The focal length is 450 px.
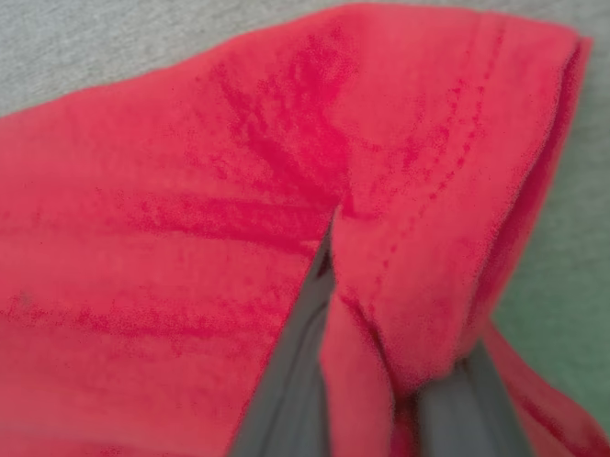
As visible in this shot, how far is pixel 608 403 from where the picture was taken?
3.27 inches

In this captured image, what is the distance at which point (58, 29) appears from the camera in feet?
0.456

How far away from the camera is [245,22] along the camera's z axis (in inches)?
4.29

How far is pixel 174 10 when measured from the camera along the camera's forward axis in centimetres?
11.9

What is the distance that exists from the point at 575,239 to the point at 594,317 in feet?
0.052

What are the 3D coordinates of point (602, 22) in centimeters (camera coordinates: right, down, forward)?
(5.7, -3.9, 7.5)

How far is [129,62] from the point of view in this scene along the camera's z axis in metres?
0.127

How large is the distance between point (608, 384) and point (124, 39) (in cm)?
14.4

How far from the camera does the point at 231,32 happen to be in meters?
0.111

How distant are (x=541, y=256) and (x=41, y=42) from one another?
15.3 cm

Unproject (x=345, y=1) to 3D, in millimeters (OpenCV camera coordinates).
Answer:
(9, -51, 97)

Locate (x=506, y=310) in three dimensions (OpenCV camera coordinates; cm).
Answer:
(4.2, 1.7, 9.0)

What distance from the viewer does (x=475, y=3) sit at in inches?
3.35

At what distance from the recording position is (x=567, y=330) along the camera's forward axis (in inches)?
3.35

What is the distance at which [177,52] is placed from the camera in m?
0.119

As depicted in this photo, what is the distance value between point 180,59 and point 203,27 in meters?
0.010
